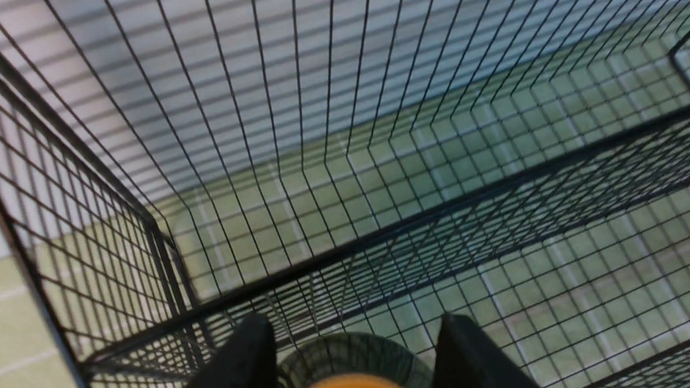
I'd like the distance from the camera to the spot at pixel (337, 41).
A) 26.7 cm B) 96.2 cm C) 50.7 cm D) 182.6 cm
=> A
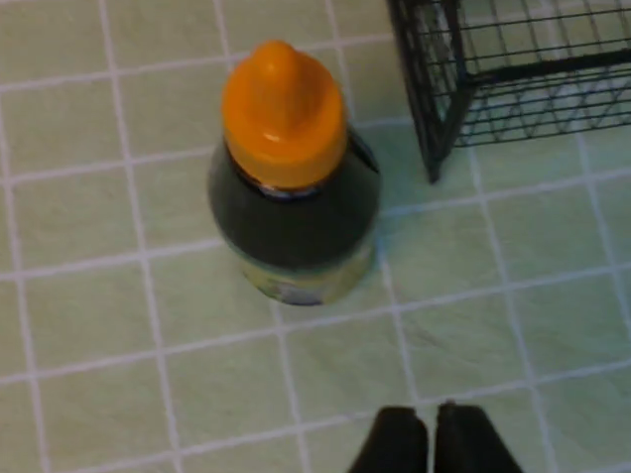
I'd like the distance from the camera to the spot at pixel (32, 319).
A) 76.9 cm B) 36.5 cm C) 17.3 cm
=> B
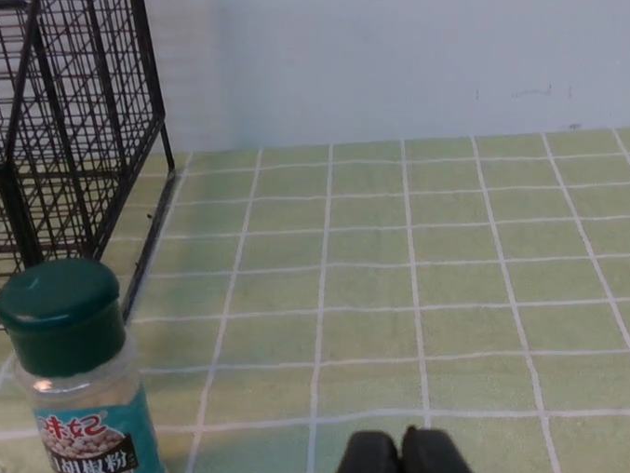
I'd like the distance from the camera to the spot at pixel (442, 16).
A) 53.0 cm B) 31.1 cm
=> A
